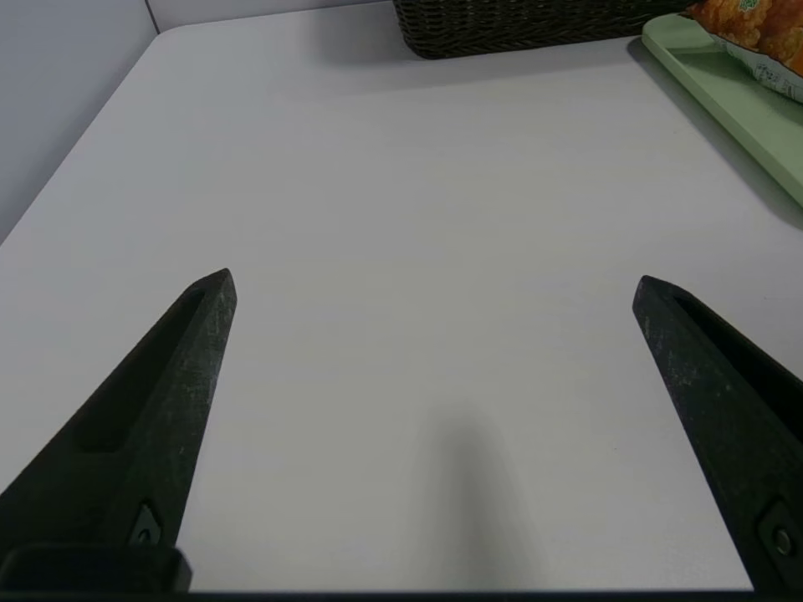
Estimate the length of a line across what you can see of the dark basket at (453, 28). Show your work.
Actual span ~ 19.2 cm
Opposite edges: (401, 29), (641, 29)
Span in the image = 641 - 401 = 240 px
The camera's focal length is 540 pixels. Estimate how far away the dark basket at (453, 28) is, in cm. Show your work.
Depth = focal length * actual span / span in the image = 540 * 19.2 / 240 = 43.2 cm
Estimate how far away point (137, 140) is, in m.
0.39
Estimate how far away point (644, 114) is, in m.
0.34
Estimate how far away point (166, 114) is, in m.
0.42
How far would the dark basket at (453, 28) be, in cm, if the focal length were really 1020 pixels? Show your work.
Depth = focal length * actual span / span in the image = 1020 * 19.2 / 240 = 81.6 cm
